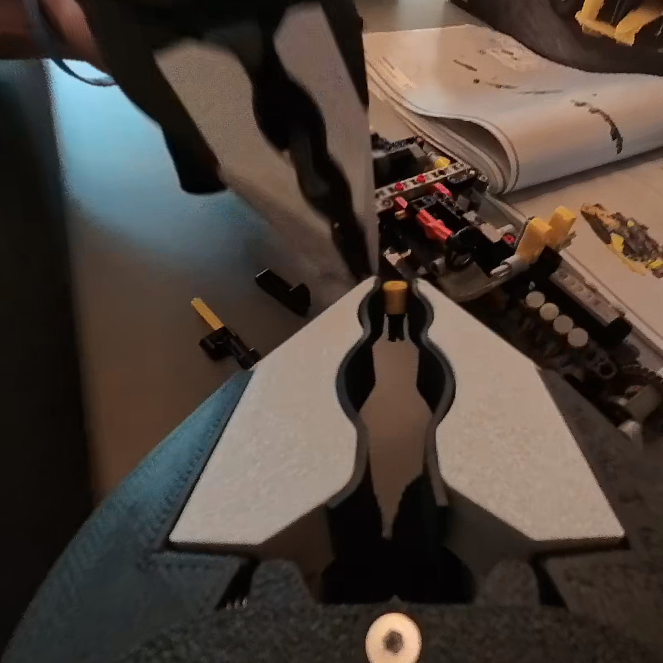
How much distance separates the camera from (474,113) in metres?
0.302

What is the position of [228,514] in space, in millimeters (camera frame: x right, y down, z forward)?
(-14, 27, 71)

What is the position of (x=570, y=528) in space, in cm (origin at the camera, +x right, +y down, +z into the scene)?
(3.5, 2.8, 6.1)

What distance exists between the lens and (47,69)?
0.368 meters

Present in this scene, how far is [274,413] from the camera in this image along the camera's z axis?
88 millimetres

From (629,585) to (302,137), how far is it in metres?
0.186

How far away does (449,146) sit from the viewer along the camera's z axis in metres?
0.310

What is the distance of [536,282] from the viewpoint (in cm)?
19.4

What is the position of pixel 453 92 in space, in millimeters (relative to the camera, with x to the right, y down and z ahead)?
(108, -204, 376)

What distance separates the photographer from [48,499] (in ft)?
0.522

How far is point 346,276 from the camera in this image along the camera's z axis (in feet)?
0.595

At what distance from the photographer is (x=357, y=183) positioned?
0.573 feet

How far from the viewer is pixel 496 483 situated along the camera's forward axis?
0.069 meters
